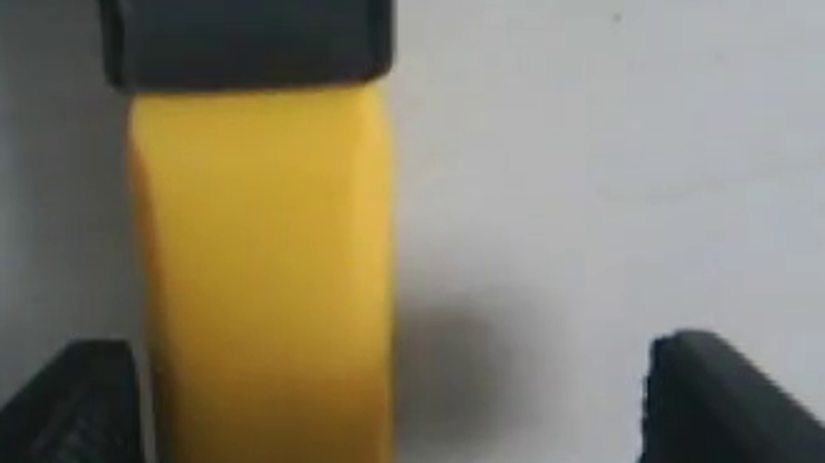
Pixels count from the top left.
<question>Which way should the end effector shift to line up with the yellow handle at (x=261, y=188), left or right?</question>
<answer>Left</answer>
